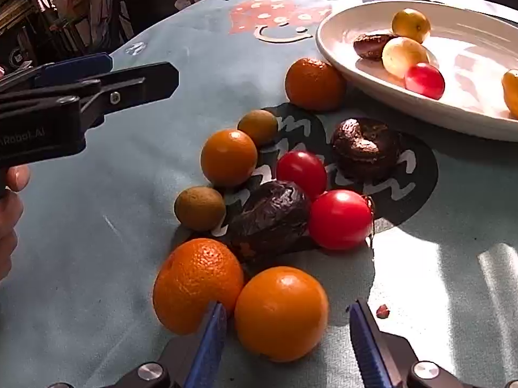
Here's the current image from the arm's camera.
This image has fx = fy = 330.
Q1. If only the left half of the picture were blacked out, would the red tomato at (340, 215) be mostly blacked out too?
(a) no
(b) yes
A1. a

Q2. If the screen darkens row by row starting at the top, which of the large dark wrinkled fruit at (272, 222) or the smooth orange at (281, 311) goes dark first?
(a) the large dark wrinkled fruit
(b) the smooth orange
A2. a

